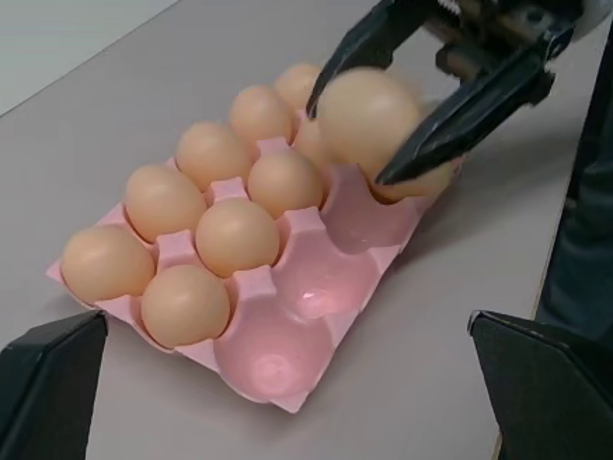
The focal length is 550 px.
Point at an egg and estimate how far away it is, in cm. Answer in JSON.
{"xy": [185, 305], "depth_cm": 22.4}
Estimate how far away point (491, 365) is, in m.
0.099
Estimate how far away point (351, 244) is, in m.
0.276
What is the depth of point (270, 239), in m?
0.253
